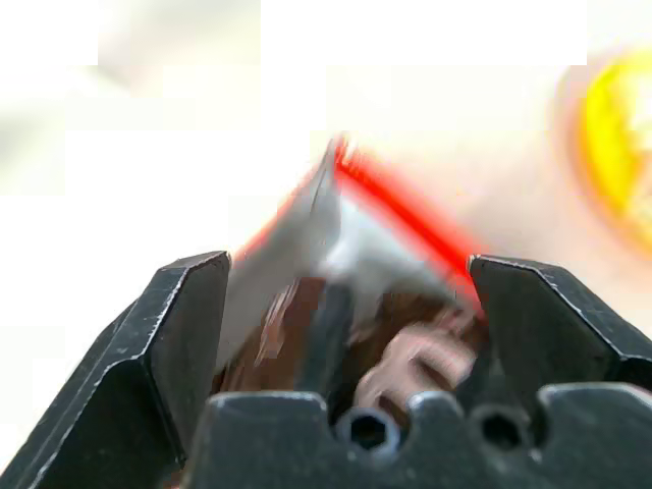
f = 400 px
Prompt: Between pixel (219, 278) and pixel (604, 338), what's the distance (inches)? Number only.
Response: 2.9

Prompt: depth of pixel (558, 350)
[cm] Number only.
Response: 6.8

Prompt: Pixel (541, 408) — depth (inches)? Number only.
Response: 2.0

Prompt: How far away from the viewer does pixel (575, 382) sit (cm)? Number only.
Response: 6.5

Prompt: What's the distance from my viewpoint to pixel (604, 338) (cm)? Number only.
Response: 5.9

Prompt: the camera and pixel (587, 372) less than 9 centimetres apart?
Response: Yes

